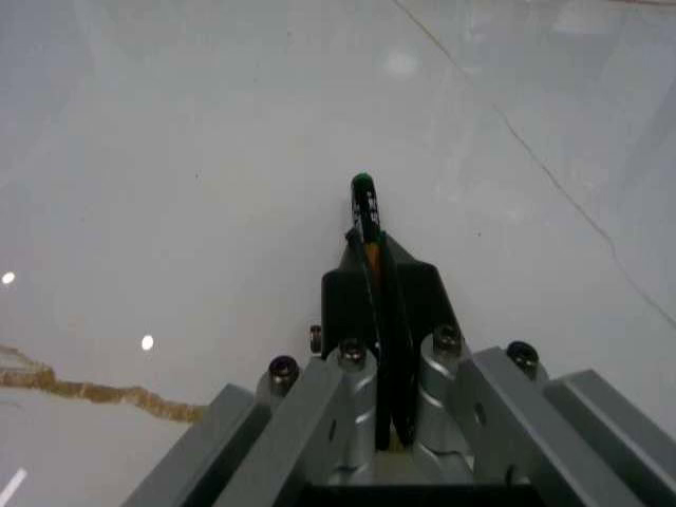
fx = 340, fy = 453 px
Looking through the camera, the spot at pixel (584, 208) is about 14.0 cm away.
From the look of it, the spot at pixel (289, 53) is 19.9 cm from the camera.
Comparing the spot at pixel (56, 22) with the spot at pixel (270, 454), the nearer to the camera is the spot at pixel (270, 454).
The camera is separated from the spot at pixel (395, 30) by 21.2 cm.
